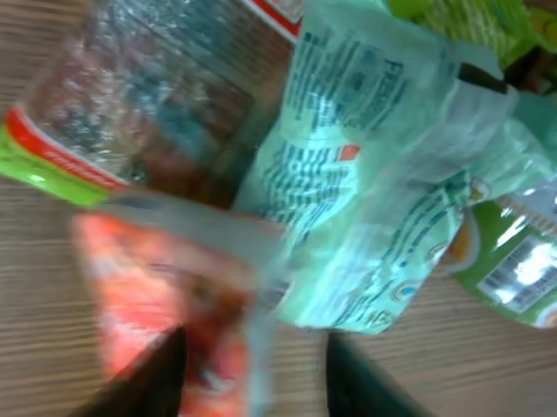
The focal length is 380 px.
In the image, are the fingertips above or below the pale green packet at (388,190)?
Below
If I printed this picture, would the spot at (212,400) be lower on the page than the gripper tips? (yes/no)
Yes
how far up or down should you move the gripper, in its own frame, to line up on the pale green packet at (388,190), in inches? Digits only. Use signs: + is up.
1.3
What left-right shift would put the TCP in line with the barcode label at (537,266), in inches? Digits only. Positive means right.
4.4
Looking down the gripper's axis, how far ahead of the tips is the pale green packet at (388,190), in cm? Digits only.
2.5
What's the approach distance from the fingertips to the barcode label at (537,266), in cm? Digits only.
5.4
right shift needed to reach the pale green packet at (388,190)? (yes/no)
Yes
